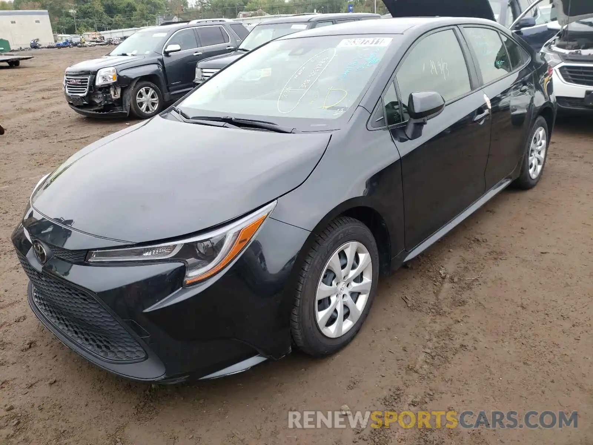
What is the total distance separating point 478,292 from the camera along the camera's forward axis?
314cm

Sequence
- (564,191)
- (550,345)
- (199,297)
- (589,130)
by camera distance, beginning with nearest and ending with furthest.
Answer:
(199,297) < (550,345) < (564,191) < (589,130)

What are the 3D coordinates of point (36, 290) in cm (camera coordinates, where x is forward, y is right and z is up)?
(248, -140, -36)

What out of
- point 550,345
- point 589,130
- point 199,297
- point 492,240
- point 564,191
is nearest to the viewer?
point 199,297

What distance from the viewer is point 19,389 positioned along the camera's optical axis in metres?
2.49

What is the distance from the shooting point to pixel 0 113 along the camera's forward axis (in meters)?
10.7

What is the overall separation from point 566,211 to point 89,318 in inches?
160

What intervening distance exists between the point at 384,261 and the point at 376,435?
1040mm

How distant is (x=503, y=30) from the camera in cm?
416

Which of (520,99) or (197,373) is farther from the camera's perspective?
(520,99)

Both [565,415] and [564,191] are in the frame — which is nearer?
[565,415]

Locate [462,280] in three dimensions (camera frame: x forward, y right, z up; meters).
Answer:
(3.30, 1.19, -0.41)

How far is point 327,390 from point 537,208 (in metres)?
3.04

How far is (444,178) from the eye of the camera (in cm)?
315

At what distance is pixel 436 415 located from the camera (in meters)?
2.22

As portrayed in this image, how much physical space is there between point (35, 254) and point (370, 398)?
1832 mm

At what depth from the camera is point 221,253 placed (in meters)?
2.00

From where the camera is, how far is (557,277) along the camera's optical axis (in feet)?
10.6

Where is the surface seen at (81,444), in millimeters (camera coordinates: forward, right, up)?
(2146, -1004, -1038)

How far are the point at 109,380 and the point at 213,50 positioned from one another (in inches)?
368

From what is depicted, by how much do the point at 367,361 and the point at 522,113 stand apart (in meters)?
2.76

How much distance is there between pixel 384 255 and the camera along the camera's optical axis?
2832 millimetres

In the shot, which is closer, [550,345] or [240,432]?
[240,432]
